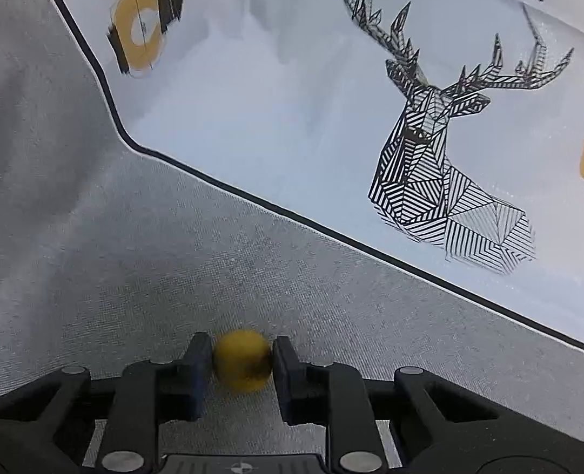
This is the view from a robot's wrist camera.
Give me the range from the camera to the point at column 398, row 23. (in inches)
10.4in.
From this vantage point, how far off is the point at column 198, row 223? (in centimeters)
22.3cm.
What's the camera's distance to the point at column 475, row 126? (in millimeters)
262mm.
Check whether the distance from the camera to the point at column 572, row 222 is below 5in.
No.
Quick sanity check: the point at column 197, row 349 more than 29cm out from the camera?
No.
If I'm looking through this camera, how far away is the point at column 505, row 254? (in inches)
9.4in.
